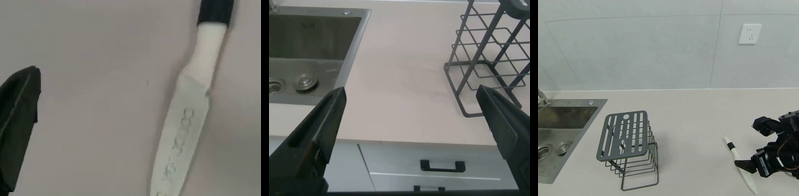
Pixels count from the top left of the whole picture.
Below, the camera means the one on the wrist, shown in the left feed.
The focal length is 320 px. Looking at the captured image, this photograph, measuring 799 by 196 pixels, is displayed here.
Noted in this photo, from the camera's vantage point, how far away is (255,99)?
216 millimetres

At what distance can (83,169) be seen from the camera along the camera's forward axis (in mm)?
234

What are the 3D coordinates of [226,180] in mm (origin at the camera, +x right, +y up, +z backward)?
(67, -57, -220)

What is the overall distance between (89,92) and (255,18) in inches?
5.07

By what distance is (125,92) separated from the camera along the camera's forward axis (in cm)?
22.9

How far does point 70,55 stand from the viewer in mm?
235

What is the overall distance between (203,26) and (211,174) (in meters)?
0.10

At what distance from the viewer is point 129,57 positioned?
22.9 centimetres

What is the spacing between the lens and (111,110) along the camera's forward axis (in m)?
0.23

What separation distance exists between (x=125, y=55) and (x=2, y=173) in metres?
0.15

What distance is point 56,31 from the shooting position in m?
0.24

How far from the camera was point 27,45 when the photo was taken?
0.787 feet

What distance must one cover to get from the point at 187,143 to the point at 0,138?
15.5 cm

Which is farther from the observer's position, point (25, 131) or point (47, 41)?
point (47, 41)

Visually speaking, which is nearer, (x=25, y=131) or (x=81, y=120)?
(x=25, y=131)

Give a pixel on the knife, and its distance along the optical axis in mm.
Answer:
[194, 106], 218 mm

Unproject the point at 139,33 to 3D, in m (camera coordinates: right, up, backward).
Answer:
(0.007, 0.046, -0.228)
